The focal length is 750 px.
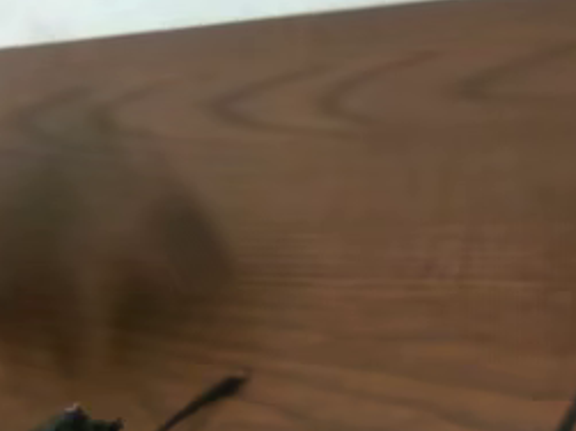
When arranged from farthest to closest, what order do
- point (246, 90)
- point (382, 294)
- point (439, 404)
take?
point (246, 90) → point (382, 294) → point (439, 404)

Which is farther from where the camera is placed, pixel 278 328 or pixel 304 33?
pixel 304 33

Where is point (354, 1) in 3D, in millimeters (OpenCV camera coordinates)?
(55, -173, 599)

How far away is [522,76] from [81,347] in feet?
1.091

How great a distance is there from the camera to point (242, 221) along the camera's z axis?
0.512 meters

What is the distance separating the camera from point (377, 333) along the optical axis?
1.359 feet

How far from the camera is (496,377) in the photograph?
1.211 ft

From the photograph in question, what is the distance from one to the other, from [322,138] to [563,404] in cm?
25.7

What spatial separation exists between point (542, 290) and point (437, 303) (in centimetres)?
5.9

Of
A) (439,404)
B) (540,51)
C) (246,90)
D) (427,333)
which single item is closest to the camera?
(439,404)

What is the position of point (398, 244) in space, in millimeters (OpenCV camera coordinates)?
(67, 17, 446)

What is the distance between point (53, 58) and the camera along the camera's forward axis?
73.6 centimetres

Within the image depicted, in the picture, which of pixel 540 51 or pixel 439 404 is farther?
pixel 540 51

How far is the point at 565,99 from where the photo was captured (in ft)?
1.508

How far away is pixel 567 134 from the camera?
1.451 feet

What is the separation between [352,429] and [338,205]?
0.501ft

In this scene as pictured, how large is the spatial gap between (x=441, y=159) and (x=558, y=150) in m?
0.076

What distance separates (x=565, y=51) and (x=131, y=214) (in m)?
0.324

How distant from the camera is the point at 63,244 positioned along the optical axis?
56.9 cm

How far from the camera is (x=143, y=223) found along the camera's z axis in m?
0.549

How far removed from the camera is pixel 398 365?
39.7 cm

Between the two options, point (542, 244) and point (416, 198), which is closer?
point (542, 244)

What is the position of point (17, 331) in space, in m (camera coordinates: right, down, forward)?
(-0.169, 0.074, 0.533)
